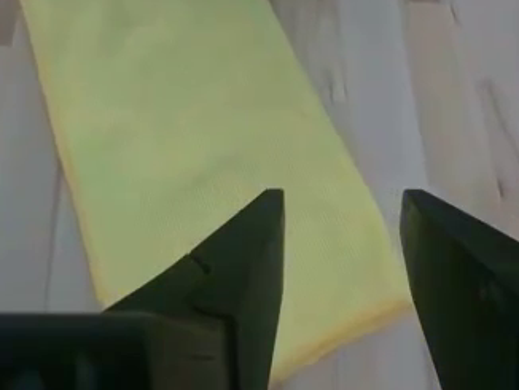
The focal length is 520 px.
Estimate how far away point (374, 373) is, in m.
0.271
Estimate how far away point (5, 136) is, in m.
0.309
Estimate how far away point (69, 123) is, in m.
0.315
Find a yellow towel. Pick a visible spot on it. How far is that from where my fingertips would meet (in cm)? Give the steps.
Where the fingertips would meet: pixel (345, 208), depth ≈ 10.9 cm
Yellow towel: pixel (191, 126), depth ≈ 32.0 cm
Forward = object depth - fingertip depth = 32.0 - 10.9 = 21.1 cm
Right of the fingertips ≈ -7.4 cm
Down from the fingertips ≈ -1.4 cm
Straight-line distance = √(forward² + right² + down²) = √(21.1² + (-7.4)² + (-1.4)²) = 22.4 cm
